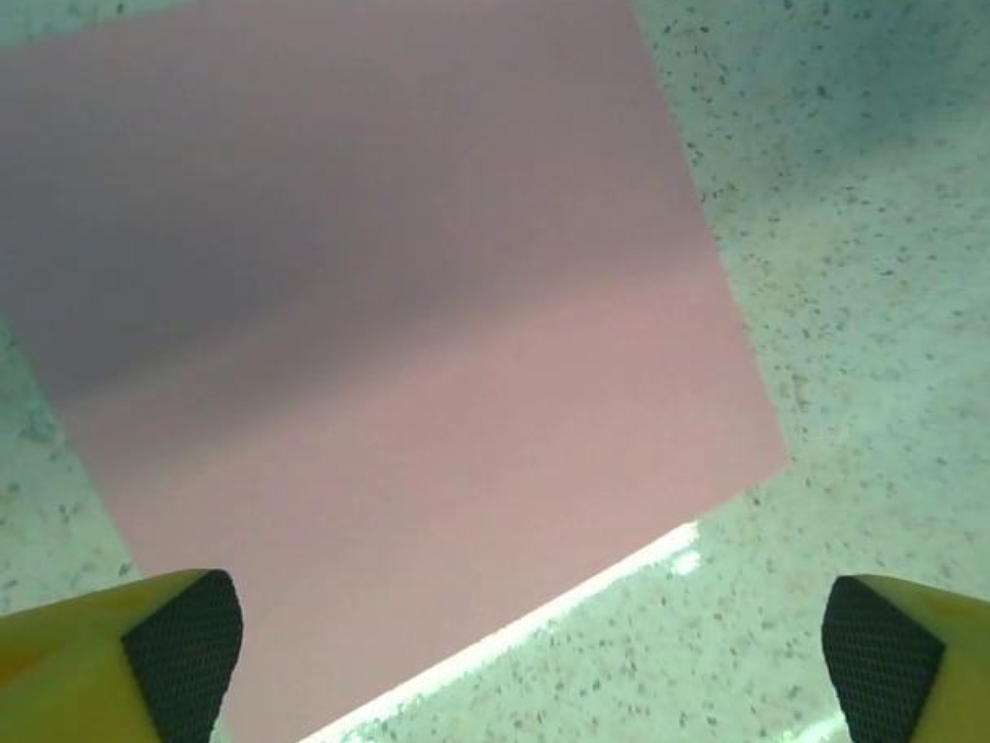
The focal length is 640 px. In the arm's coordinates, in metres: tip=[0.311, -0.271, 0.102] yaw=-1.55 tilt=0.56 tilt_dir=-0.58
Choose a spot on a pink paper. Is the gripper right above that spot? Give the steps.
Pink paper: at (367, 305)
Where the gripper would land: (424, 484)
Error right in the image ≈ -0.016 m
Error up in the image ≈ 0.050 m
Image right, in the arm's axes = (cos(yaw), sin(yaw)) = (cos(-1.55), sin(-1.55)) = (0.021, -1.000)
Image up, in the arm's axes = (-sin(yaw), cos(yaw)) = (1.000, 0.021)
Move = error right × image right + error up × image up = -0.016 × (0.021, -1.000) + 0.050 × (1.000, 0.021) = (0.050, 0.017) m
New position = tip + move = (0.311, -0.271) + (0.050, 0.017) = (0.361, -0.254) m
Length of the move = √(0.050² + 0.017²) = 0.053 m
Lined up (within 0.02 m)? 0.053 ≥ 0.02, so no
